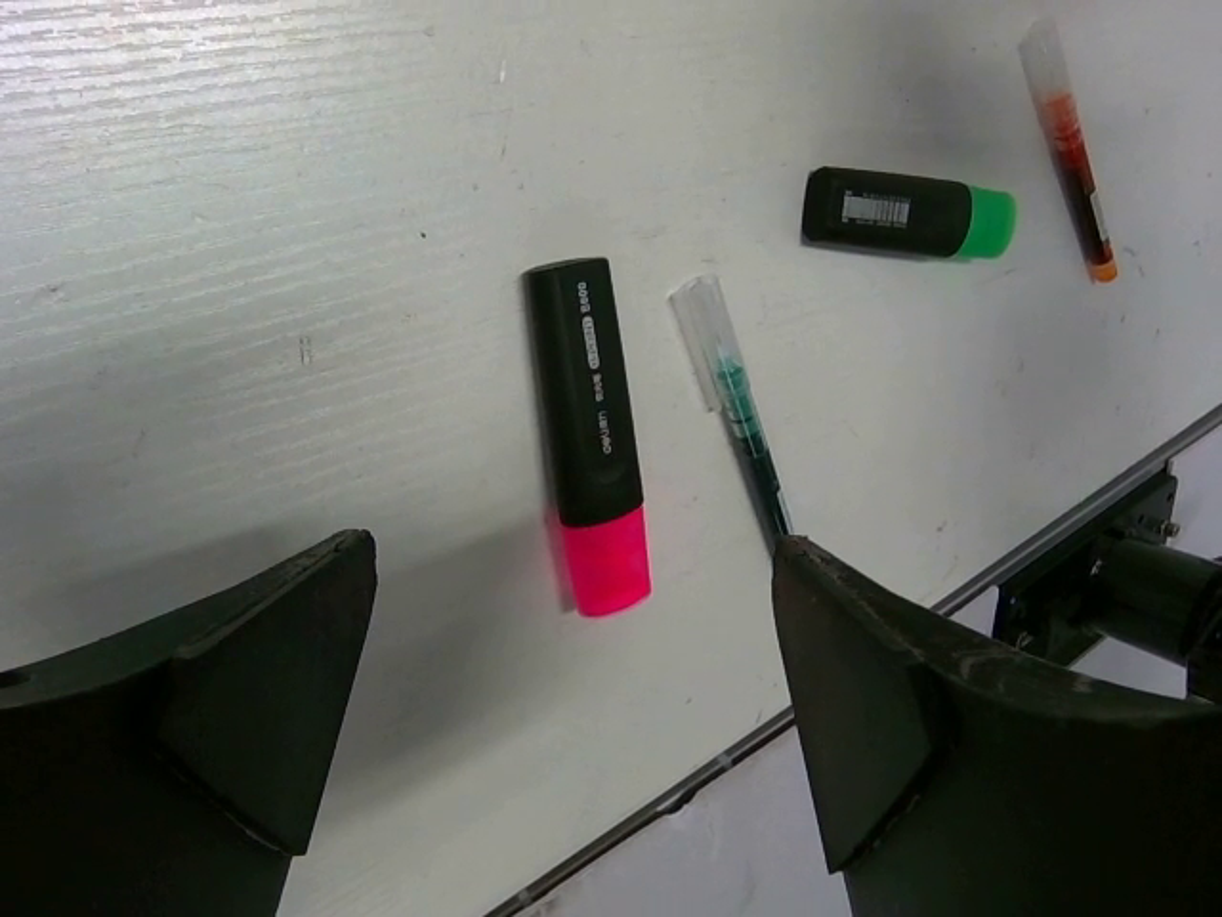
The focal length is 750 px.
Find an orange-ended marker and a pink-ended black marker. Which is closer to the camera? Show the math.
Orange-ended marker: at (1041, 52), depth ~ 30.0 cm
Pink-ended black marker: at (575, 325), depth ~ 19.9 cm
Compare the depths: 19.9 < 30.0
Closer to the camera: pink-ended black marker
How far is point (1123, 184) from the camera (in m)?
0.37
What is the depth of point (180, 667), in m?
0.08
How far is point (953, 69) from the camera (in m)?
0.27
